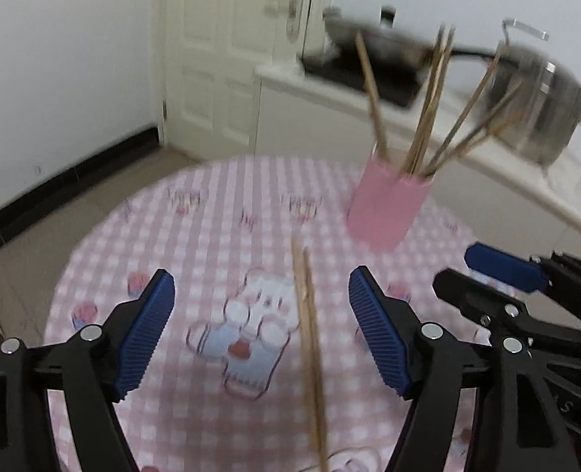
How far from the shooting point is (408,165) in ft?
0.94

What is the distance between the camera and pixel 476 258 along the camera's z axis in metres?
0.17

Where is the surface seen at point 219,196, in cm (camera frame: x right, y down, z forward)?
(-9.4, -5.2, 39.3)

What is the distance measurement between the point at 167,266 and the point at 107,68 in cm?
144.3

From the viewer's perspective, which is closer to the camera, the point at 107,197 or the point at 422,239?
the point at 422,239

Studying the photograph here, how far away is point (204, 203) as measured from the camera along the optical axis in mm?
380

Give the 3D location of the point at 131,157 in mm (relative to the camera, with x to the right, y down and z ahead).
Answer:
(-931, -445, 1568)

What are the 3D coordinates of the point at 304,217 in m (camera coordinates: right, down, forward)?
(0.019, -0.024, 0.391)

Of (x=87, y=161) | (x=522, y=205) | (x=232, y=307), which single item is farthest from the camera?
(x=87, y=161)

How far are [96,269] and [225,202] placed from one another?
7.28 inches

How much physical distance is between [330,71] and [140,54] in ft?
4.24

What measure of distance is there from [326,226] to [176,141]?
1.56 meters

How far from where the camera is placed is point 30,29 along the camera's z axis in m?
0.68

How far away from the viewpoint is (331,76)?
579 mm

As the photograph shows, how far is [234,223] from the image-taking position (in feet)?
1.19

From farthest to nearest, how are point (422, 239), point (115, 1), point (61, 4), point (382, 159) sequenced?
point (115, 1)
point (61, 4)
point (422, 239)
point (382, 159)

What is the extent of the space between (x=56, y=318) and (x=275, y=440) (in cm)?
23.1

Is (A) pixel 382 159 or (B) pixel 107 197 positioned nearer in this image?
(A) pixel 382 159

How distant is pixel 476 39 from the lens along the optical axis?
0.66 meters

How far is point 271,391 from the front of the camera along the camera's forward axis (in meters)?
0.23

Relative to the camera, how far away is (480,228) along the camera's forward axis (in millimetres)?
551

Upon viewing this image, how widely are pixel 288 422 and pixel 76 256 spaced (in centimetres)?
27.7

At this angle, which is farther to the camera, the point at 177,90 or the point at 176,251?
the point at 177,90
